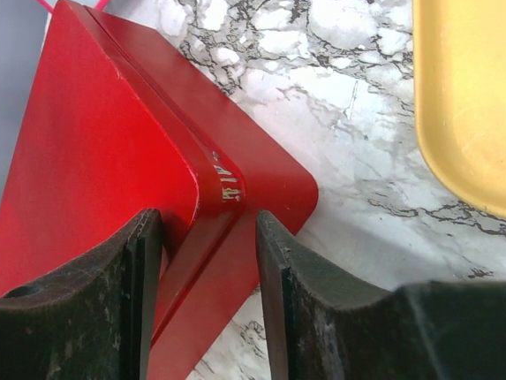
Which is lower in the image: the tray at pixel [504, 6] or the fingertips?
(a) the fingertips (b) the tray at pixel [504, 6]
a
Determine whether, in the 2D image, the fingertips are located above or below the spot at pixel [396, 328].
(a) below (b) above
b
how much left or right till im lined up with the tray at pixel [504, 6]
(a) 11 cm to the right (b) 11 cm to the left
a
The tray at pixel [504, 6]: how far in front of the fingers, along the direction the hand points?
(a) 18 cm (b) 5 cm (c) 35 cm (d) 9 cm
b
